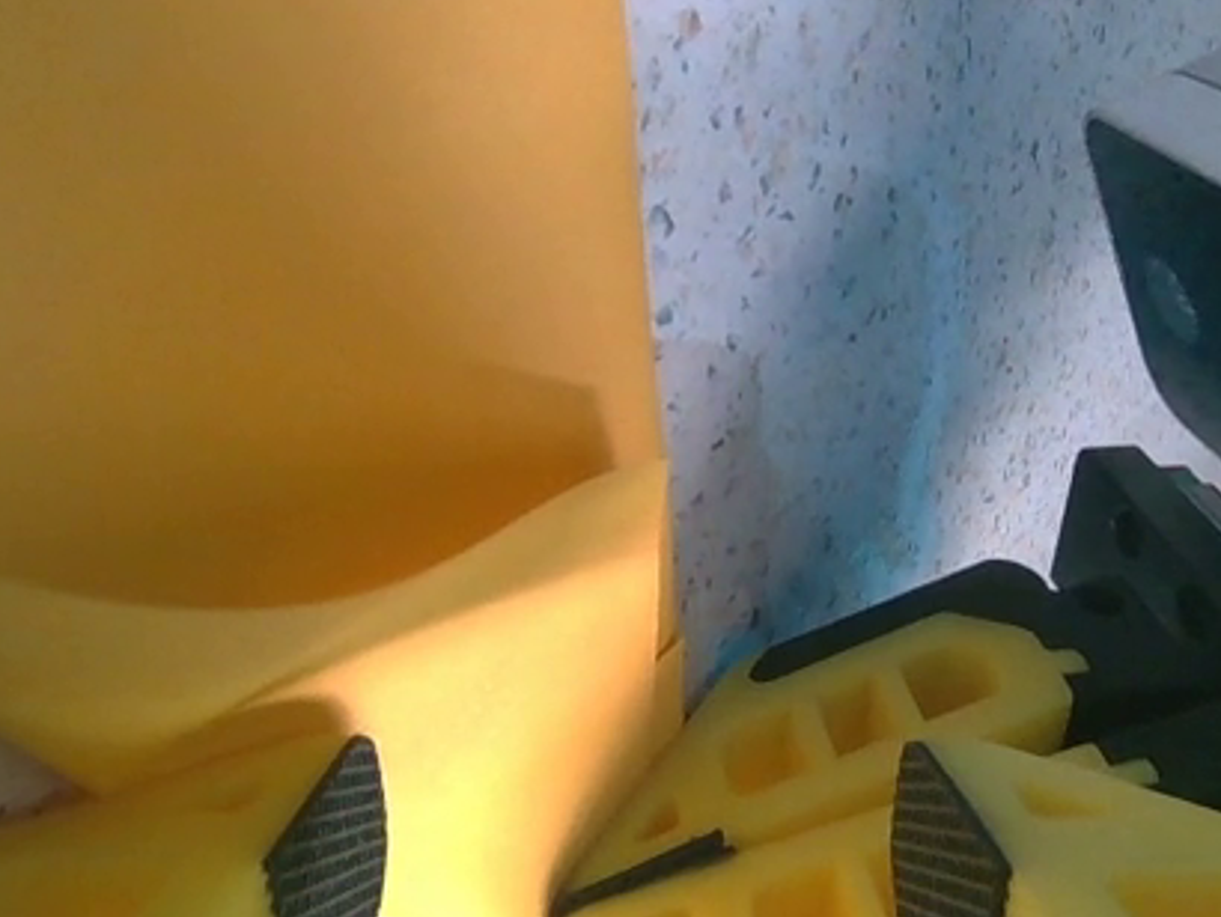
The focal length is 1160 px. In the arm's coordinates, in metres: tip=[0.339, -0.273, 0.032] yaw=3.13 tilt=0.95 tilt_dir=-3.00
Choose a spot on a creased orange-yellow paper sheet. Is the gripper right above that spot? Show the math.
Creased orange-yellow paper sheet: pixel (159, 355)
Going straight down, the gripper lands at: (462, 705)
Error right in the picture ≈ -0.022 m
Error up in the picture ≈ 0.040 m
Picture right, in the arm's axes = (cos(yaw), sin(yaw)) = (cos(3.13), sin(3.13)) = (-1.000, 0.012)
Picture up, in the arm's axes = (-sin(yaw), cos(yaw)) = (-0.012, -1.000)
Move = error right × picture right + error up × picture up = -0.022 × (-1.000, 0.012) + 0.040 × (-0.012, -1.000) = (0.022, -0.040) m
Goal = tip + move = (0.339, -0.273) + (0.022, -0.040) = (0.361, -0.313) m
Distance to move = √(0.022² + (-0.040)²) = 0.046 m
Lined up (within 0.02 m)? 0.046 ≥ 0.02, so no
